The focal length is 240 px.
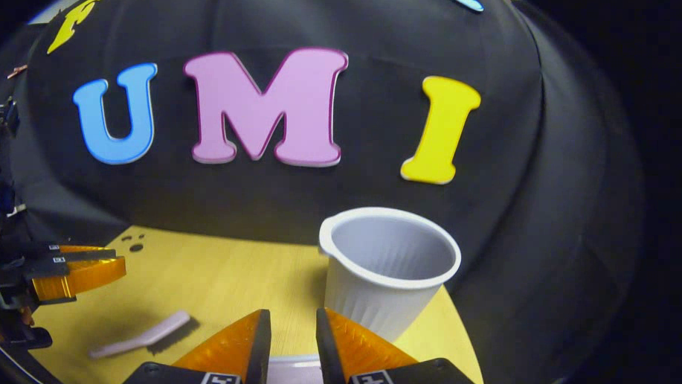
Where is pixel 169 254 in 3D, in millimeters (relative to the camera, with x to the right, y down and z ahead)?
(-501, 208, 546)

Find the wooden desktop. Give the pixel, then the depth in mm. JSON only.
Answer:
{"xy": [230, 288], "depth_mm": 482}

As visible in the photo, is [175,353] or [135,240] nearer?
[175,353]

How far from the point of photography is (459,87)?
0.452 meters

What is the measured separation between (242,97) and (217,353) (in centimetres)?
51.4

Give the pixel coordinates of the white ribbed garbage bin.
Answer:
(387, 272)

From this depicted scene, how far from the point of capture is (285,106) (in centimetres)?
46.9

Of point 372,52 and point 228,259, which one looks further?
point 228,259

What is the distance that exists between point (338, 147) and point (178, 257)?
0.566m

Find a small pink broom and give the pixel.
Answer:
[140,338]

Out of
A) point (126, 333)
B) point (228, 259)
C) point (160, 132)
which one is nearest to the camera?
point (126, 333)

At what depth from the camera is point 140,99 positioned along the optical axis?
0.380 meters

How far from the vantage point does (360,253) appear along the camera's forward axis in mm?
479

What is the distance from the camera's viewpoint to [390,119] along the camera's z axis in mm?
499

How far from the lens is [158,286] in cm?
41.6

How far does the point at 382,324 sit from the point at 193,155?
1.873 ft

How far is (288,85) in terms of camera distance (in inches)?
17.58

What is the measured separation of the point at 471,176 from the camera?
583 mm

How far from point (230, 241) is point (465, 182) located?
723mm

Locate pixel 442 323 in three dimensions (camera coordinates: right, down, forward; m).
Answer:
(0.262, 0.337, 0.451)
